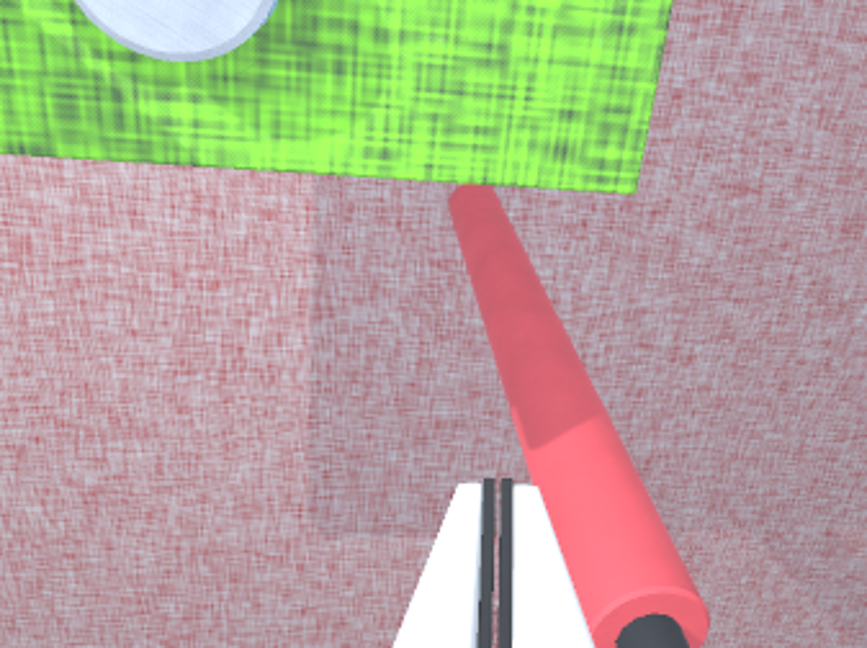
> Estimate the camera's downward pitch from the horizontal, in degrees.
62 degrees
